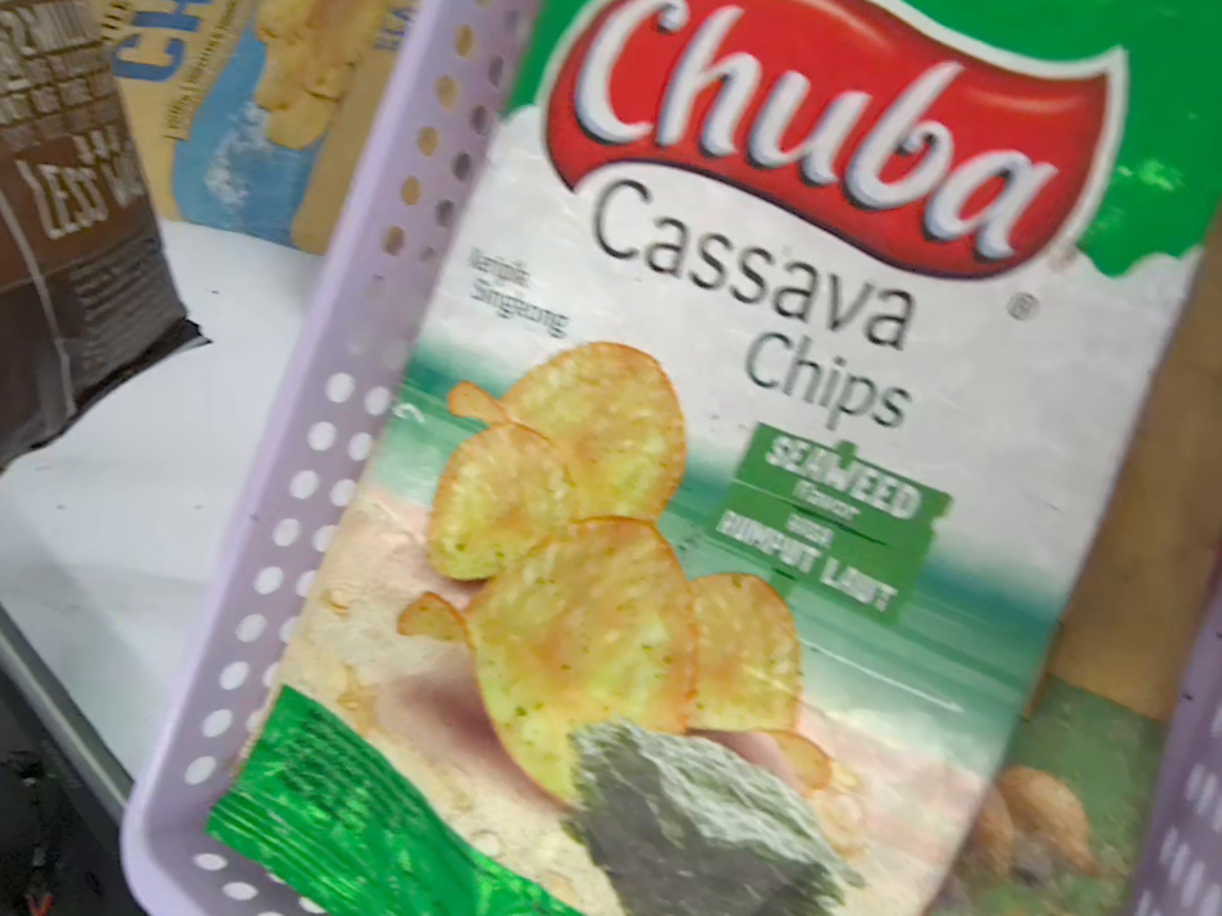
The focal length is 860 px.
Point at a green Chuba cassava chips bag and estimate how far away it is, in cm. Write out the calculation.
Pixel: (665, 660)
Endpoints: (439, 284), (1091, 535)
Span in pixels = sqrt((1091 - 439)^2 + (535 - 284)^2) = 699 px
Actual span ≈ 16.7 cm
Depth = focal length * actual span / span in pixels = 860 * 16.7 / 699 = 20.5 cm
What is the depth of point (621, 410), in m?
0.207
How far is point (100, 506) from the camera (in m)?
0.406
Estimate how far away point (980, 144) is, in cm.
17.8
